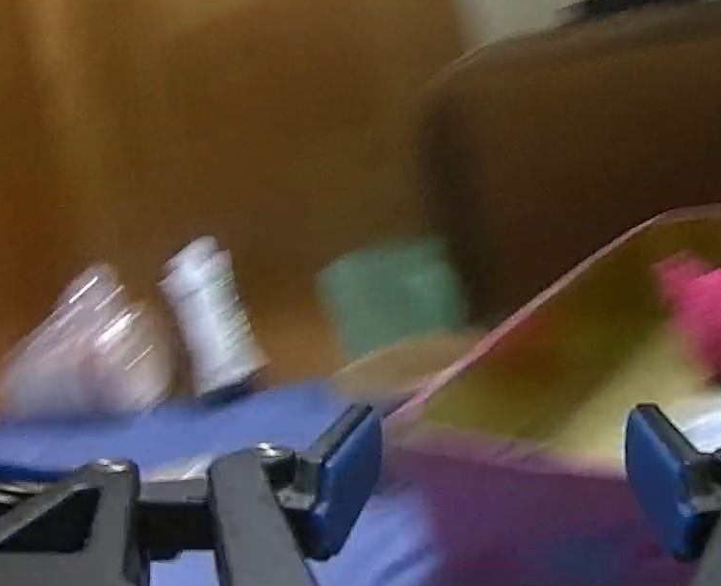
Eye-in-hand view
Let me know the depth of the point at (152, 424). Tell me briefly.
Depth: 55.4cm.

How far from the camera would you say the point at (294, 130) is? Tell me briefly.
60.8cm from the camera.

Which sits further from the lens, the point at (88, 483) or the point at (162, 140)? Answer in a sentence.
The point at (162, 140), it's more distant.

What depth would a depth sensor at the camera report for the point at (553, 40)? Answer in a sentence.
It's about 51.9cm away.

